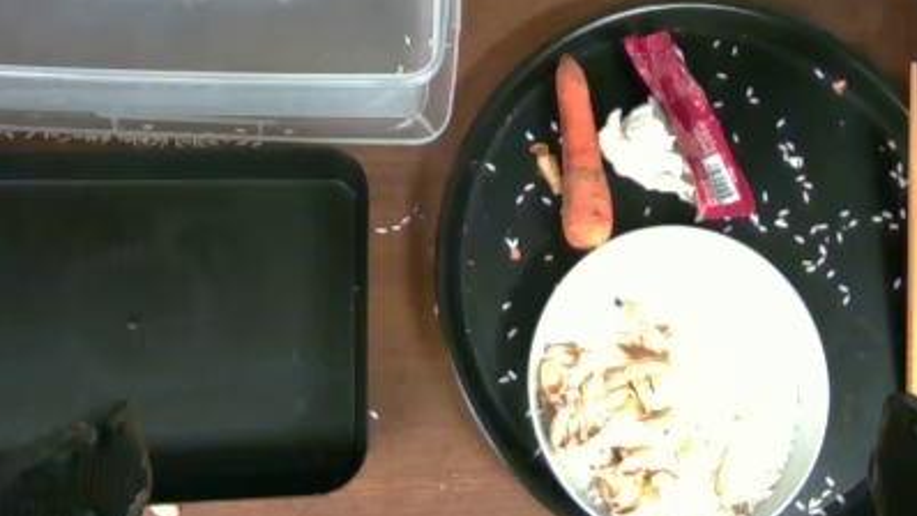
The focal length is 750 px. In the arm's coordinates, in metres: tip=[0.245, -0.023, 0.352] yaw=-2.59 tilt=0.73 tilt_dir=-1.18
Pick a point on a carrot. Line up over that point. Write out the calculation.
Carrot: at (588, 192)
Spot straight below the gripper: (421, 387)
Offset right in the image ≈ 0.095 m
Offset up in the image ≈ 0.116 m
Image right, in the arm's axes = (cos(yaw), sin(yaw)) = (cos(-2.59), sin(-2.59)) = (-0.852, -0.524)
Image up, in the arm's axes = (-sin(yaw), cos(yaw)) = (0.524, -0.852)
Move = offset right × image right + offset up × image up = 0.095 × (-0.852, -0.524) + 0.116 × (0.524, -0.852) = (-0.020, -0.149) m
Goal = tip + move = (0.245, -0.023) + (-0.020, -0.149) = (0.225, -0.172) m
Distance to move = √((-0.020)² + (-0.149)²) = 0.150 m
Lined up before moving (within 0.02 m)? 0.150 ≥ 0.02, so no
